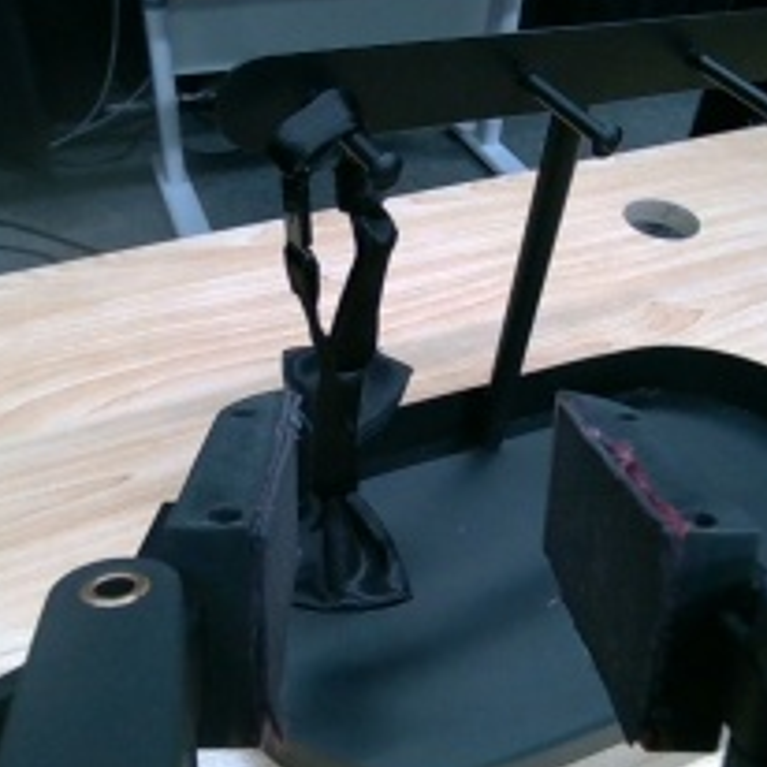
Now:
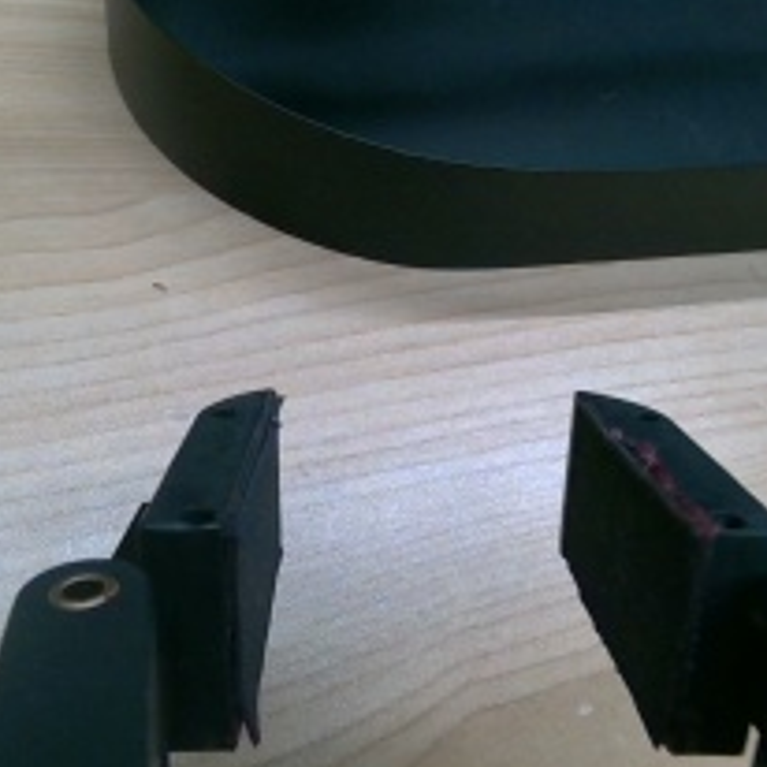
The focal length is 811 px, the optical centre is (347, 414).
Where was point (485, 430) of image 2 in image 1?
out of view
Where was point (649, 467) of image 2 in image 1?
on the gripper
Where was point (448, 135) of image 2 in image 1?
[445, 678]
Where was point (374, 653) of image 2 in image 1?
out of view
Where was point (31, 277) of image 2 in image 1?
out of view
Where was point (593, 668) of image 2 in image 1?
out of view
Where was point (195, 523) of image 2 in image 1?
on the gripper
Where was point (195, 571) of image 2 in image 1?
on the gripper
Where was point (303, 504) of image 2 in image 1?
out of view
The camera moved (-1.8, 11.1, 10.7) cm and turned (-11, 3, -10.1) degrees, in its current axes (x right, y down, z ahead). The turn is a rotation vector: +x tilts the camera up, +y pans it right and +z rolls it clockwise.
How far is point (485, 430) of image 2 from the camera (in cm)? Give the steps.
Same point in image 1: out of view, so can't triangulate
Depth ≈ 15.9 cm
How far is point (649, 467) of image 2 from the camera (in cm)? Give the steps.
Same point in image 1: it moves with the camera, so can't triangulate
Depth ≈ 8.3 cm
